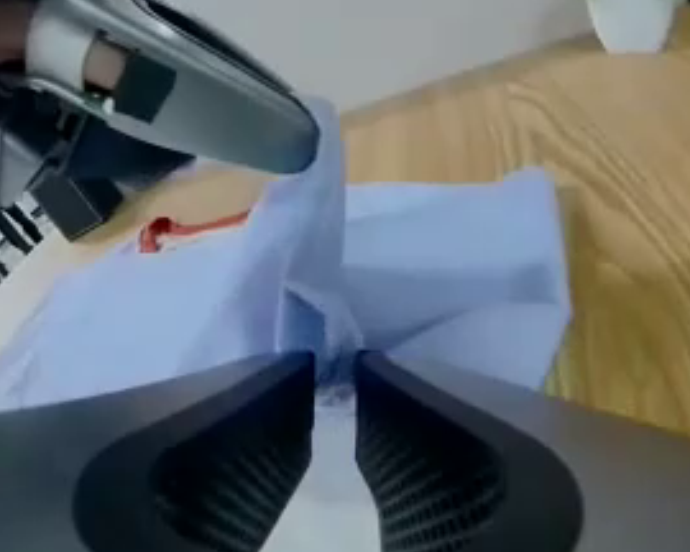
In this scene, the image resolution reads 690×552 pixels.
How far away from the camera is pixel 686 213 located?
0.512 feet

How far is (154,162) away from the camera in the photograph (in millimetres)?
141

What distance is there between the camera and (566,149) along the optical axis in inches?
9.00

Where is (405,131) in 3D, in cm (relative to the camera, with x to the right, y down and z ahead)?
(5.8, -13.5, 34.5)

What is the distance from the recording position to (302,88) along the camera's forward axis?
440mm

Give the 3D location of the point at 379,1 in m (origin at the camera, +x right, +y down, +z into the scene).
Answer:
(0.040, -0.295, 0.348)

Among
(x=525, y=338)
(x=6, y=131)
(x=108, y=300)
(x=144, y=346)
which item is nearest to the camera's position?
(x=6, y=131)

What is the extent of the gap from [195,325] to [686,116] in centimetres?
35.2

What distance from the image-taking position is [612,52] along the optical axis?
279 mm

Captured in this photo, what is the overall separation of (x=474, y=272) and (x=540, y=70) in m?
0.27

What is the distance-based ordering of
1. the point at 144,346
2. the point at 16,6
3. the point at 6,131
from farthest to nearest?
1. the point at 144,346
2. the point at 6,131
3. the point at 16,6

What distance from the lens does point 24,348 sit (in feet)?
1.08

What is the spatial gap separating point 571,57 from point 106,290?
0.51 m

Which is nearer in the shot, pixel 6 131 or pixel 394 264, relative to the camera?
pixel 6 131

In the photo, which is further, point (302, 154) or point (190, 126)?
point (302, 154)

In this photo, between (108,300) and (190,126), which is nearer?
(190,126)

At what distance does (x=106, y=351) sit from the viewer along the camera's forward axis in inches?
10.74

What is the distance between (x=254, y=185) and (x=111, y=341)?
212mm

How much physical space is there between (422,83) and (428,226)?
0.902 ft

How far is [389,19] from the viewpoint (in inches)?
14.24

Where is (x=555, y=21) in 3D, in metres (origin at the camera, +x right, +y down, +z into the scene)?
(0.238, -0.265, 0.331)

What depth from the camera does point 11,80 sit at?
0.09 meters

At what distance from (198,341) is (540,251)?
19.7 cm
